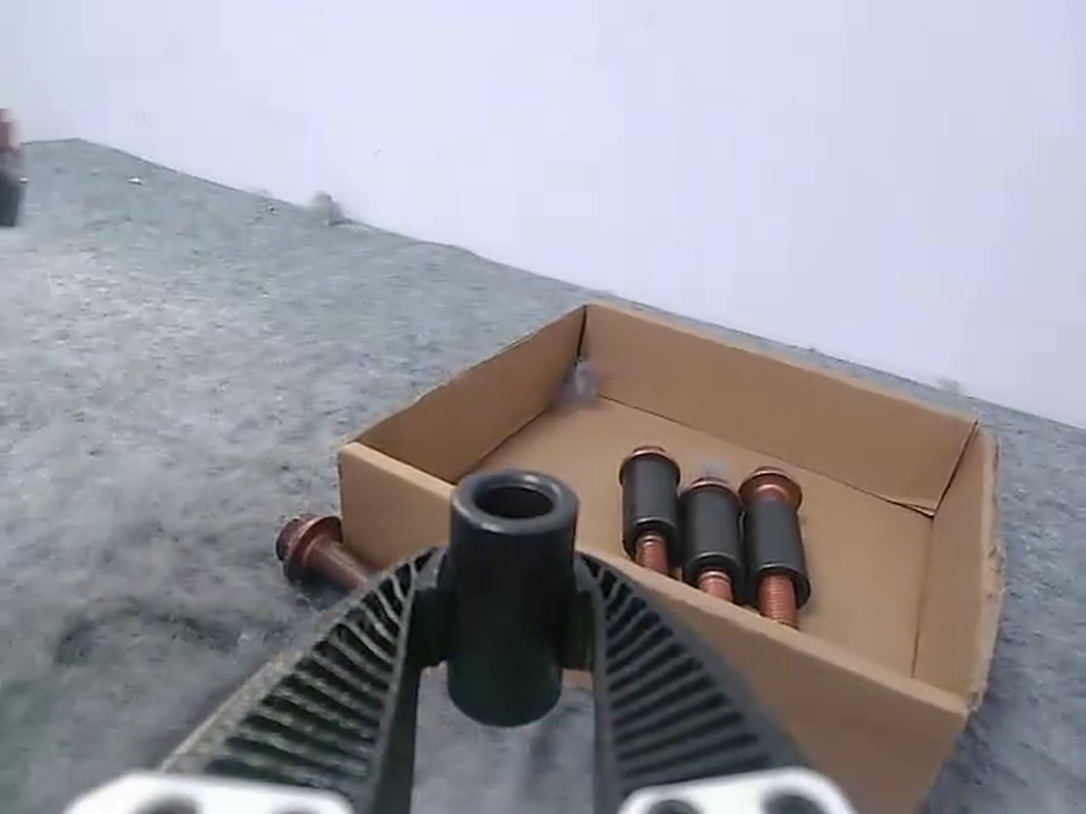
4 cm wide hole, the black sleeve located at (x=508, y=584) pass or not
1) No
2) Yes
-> 2
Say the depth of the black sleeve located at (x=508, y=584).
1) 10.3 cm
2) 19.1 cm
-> 1
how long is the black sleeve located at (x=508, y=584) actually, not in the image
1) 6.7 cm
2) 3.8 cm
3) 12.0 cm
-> 2
